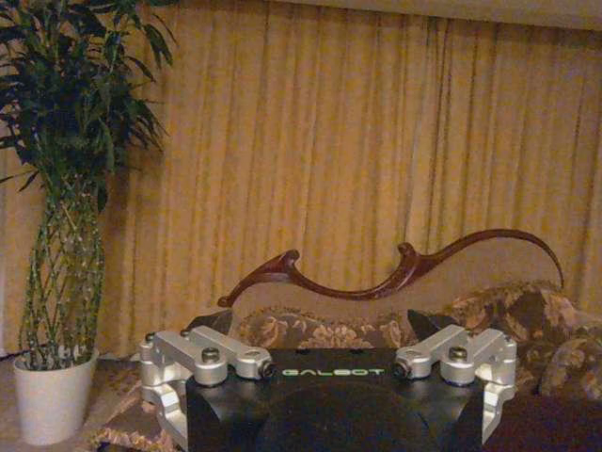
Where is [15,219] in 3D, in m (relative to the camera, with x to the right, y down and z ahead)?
(-1.762, -0.069, 2.250)

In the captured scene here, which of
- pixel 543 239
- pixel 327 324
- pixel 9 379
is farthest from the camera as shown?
pixel 543 239

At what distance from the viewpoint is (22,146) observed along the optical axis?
162.7 centimetres

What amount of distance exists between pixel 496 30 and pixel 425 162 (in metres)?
0.95

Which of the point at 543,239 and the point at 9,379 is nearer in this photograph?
the point at 9,379

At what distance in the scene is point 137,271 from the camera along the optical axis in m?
2.32

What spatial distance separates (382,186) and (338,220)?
0.35 meters

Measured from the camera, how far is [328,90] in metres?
2.29

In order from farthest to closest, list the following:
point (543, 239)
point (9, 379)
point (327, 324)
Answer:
1. point (543, 239)
2. point (9, 379)
3. point (327, 324)

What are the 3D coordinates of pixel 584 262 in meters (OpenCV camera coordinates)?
(1.824, 0.201, 2.372)

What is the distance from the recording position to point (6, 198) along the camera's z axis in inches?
88.25

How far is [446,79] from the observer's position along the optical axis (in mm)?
2314

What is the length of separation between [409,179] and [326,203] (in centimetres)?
54.2

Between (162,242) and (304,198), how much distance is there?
93.4 cm

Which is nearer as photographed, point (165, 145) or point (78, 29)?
point (78, 29)

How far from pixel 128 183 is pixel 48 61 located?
0.90m

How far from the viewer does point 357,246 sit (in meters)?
2.37

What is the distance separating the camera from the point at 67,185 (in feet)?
5.25

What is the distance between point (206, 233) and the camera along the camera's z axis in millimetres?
2338

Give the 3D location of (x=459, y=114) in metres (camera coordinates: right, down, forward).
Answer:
(0.990, -0.736, 2.322)

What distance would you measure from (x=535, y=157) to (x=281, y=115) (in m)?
1.64

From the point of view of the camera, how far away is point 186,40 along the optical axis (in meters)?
2.25

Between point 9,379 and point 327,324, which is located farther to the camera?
point 9,379
